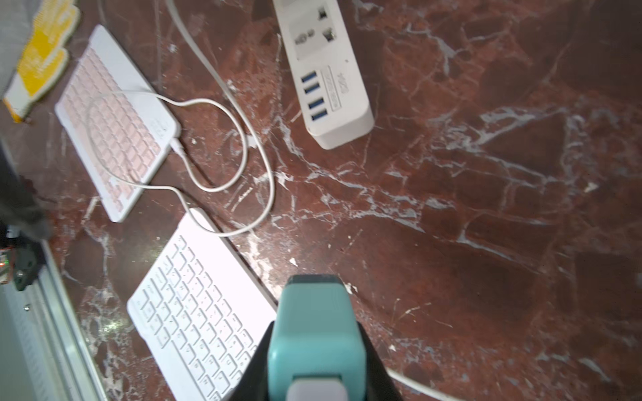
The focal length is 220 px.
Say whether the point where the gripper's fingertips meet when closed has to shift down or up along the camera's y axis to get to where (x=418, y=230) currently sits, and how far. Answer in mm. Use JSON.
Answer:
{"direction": "up", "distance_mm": 31}

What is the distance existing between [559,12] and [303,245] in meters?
0.233

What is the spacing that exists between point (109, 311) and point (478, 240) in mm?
407

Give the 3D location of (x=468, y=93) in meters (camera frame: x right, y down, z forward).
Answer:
(0.112, -0.073, 0.163)

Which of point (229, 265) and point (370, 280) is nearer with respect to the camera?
point (370, 280)

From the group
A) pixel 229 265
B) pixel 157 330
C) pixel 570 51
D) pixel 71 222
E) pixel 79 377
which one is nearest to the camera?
pixel 570 51

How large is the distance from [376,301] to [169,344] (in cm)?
22.3

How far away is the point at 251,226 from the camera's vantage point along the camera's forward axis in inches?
8.16

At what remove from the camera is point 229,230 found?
22.9cm

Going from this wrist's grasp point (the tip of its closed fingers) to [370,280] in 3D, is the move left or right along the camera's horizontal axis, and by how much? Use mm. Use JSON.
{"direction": "right", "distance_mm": 45}

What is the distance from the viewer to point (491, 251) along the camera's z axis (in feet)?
0.498

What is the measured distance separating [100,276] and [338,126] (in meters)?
0.357

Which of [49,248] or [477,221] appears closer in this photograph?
[477,221]

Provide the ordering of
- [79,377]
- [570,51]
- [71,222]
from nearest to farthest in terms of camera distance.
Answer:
[570,51] < [79,377] < [71,222]

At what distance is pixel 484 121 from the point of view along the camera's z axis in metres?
0.158

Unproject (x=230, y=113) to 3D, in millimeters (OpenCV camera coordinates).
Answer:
(-84, -84, 230)

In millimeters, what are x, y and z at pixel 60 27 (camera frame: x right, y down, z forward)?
(-420, -270, 373)

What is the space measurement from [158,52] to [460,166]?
36.4 cm

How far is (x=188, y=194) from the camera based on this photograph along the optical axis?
9.95 inches

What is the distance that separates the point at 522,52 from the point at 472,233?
4.73 inches

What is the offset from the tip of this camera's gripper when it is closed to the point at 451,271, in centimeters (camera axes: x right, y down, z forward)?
(9.7, -0.5, 6.4)

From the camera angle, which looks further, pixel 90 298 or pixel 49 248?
pixel 49 248

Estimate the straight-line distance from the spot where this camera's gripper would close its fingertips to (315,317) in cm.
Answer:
3.2

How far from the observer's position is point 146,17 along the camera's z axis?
302 mm

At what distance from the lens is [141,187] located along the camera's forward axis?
0.272 metres

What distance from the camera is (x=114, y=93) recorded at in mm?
308

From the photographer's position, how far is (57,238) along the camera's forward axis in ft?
1.117
